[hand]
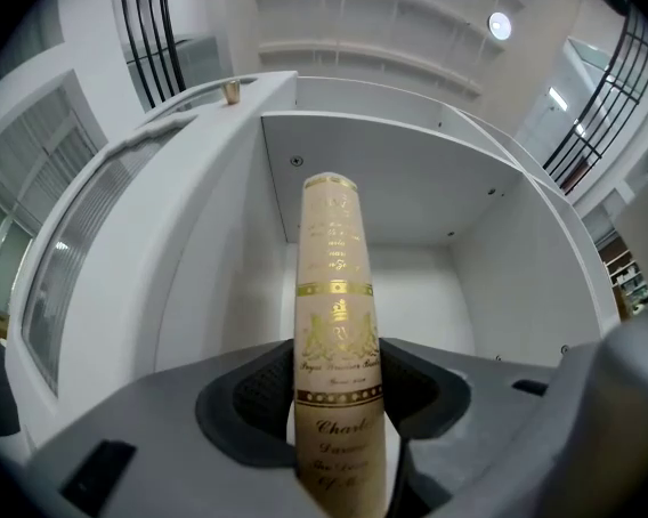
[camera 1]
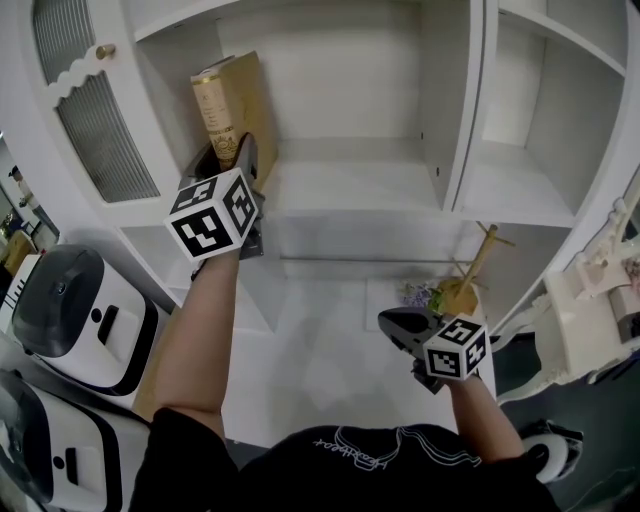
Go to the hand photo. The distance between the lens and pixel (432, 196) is 0.233m.
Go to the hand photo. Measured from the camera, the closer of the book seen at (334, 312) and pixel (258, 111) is the book seen at (334, 312).
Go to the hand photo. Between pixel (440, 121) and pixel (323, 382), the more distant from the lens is pixel (440, 121).
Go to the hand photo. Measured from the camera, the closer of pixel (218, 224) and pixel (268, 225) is pixel (218, 224).
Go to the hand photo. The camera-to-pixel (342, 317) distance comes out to 0.078m.
